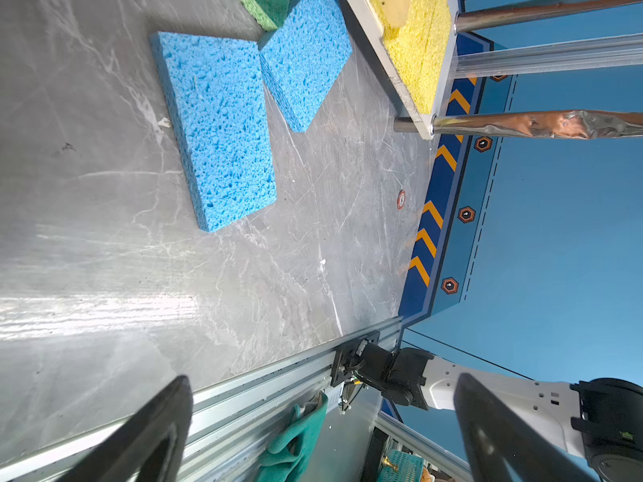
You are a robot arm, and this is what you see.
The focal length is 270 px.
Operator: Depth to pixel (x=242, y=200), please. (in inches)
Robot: approximately 8.9 inches
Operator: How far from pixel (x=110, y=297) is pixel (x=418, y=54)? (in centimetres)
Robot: approximately 35.5 centimetres
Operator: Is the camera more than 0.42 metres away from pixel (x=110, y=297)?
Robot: no
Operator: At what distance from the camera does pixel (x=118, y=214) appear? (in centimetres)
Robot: approximately 16.9 centimetres
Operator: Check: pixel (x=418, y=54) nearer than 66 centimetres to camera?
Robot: yes
